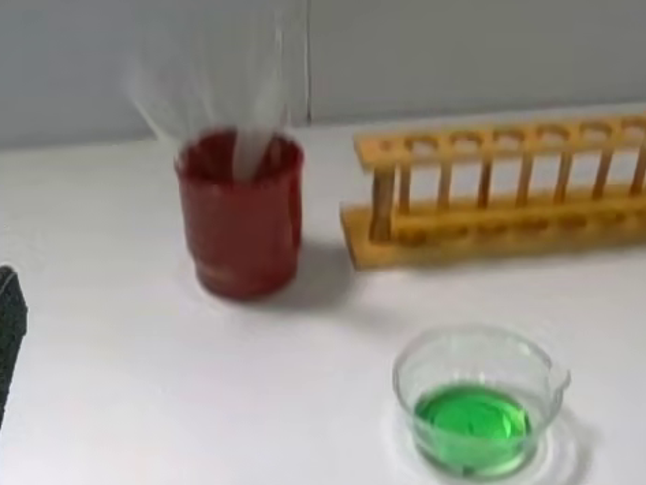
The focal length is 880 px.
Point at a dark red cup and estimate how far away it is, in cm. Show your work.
Location: (239, 215)
Edge pixels: (184, 212), (301, 215)
Apparent size = √((301 - 184)² + (215 - 212)²) = 117 px
Actual size ≈ 7.3 cm
Distance = focal length × actual size / apparent size = 880 × 7.3 / 117 = 54.9 cm
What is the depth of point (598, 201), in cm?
62.4
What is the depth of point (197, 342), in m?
0.545
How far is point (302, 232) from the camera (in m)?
0.629
